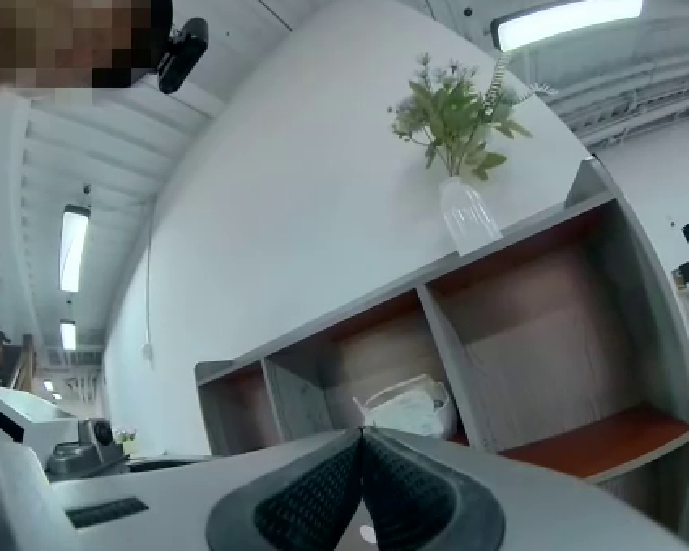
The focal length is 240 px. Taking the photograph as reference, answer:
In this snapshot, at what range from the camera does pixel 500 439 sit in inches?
11.15

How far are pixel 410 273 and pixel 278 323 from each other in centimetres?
36.4

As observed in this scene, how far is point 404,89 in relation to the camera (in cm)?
53.8

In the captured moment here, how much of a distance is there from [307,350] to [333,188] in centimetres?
38.4

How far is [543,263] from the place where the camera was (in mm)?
309

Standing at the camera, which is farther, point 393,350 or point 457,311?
point 393,350

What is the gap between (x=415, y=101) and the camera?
34.6 cm

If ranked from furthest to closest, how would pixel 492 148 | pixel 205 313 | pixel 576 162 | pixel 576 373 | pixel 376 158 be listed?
pixel 205 313, pixel 376 158, pixel 492 148, pixel 576 162, pixel 576 373

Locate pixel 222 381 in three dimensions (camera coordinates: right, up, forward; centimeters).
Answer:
(-31.7, -26.3, 56.3)

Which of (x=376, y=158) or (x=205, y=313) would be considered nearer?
(x=376, y=158)

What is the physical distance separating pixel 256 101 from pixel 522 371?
1390 mm

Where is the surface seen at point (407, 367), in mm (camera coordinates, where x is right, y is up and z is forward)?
(109, -158, 396)

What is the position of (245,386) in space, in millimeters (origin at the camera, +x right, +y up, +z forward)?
(-281, -301, 619)

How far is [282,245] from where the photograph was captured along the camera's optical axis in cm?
65.9

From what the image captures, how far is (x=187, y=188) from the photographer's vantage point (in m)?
1.315

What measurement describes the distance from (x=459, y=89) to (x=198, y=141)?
1696 millimetres

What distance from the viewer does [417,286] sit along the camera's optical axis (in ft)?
0.938

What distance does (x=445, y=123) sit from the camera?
1.090 feet

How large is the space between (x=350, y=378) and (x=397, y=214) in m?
0.337

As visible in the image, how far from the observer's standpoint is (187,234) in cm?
114.1

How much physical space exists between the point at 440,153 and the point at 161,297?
5.001ft

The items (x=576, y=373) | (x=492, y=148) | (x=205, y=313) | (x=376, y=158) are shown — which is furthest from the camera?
(x=205, y=313)

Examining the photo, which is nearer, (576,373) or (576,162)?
(576,373)
